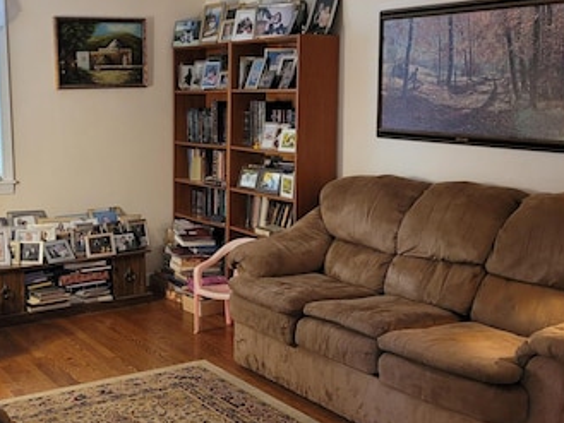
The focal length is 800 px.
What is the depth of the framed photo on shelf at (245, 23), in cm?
525.0
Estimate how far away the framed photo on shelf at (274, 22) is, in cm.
503.9
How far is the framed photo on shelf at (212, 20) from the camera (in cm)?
562.9
